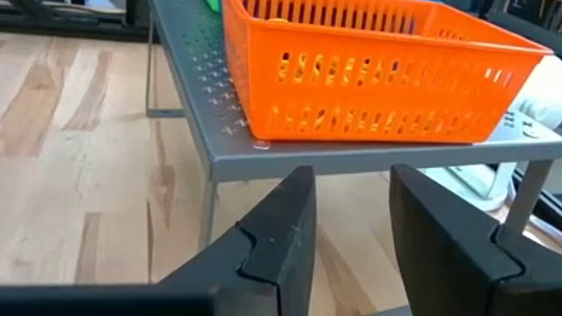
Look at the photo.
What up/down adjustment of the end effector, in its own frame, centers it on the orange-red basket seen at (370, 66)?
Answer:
Up 2 mm
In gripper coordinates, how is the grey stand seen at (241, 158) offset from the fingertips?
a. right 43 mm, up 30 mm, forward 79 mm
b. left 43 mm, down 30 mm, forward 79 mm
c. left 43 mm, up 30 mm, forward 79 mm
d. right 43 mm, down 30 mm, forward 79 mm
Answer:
b
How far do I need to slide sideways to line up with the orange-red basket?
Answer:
Right 12 mm
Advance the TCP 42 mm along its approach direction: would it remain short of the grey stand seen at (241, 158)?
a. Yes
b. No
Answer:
a
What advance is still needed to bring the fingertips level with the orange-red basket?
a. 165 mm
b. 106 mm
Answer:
b
